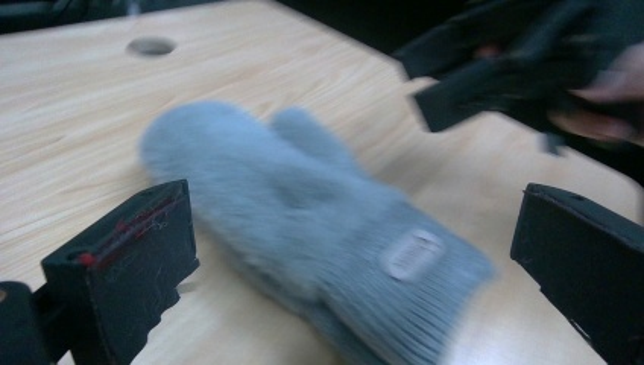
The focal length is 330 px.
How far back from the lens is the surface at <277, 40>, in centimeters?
45.5

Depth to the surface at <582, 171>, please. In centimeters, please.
35.1

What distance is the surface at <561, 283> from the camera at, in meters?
0.077

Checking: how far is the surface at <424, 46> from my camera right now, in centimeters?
22.1

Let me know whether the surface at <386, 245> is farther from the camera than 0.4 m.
Nope.

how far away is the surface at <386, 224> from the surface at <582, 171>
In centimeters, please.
31.1

